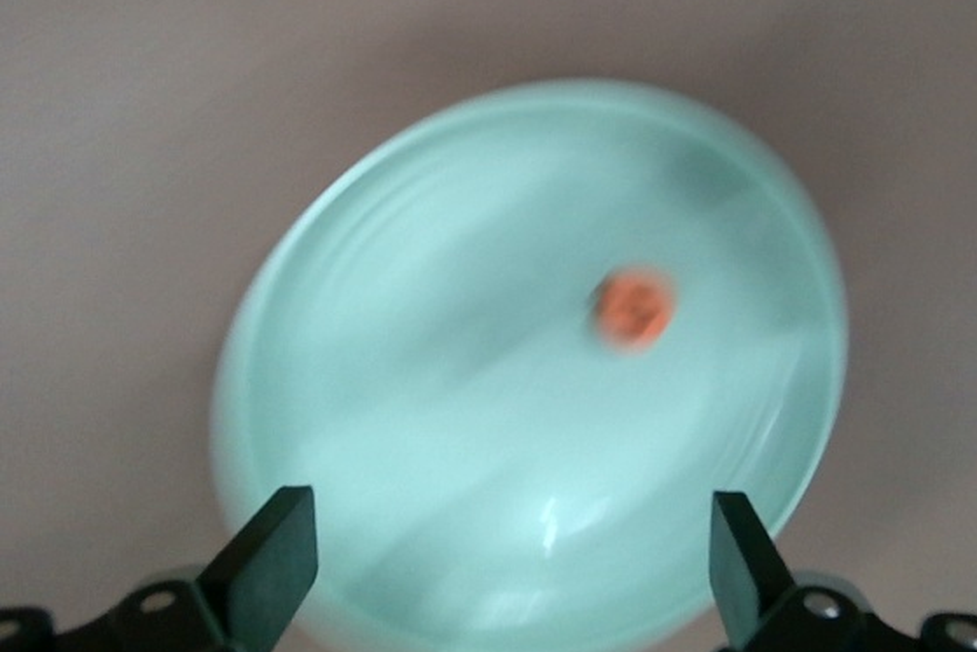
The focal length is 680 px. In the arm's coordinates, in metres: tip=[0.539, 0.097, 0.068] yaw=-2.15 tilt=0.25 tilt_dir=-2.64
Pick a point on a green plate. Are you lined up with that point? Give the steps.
Green plate: pixel (514, 474)
Where the gripper would land: (486, 393)
Gap right in the image: about 0.009 m
Gap up in the image: about -0.031 m
Image right, in the arm's axes = (cos(yaw), sin(yaw)) = (cos(-2.15), sin(-2.15)) = (-0.547, -0.837)
Image up, in the arm's axes = (-sin(yaw), cos(yaw)) = (0.837, -0.547)
Move = gap right * image right + gap up * image up = 0.009 * (-0.547, -0.837) + (-0.031) * (0.837, -0.547) = (-0.031, 0.009) m
New position = tip + move = (0.539, 0.097) + (-0.031, 0.009) = (0.508, 0.106) m
Distance to move = sqrt((-0.031)^2 + 0.009^2) = 0.032 m
Lined up (within 0.02 m)? 0.032 >= 0.02, so no
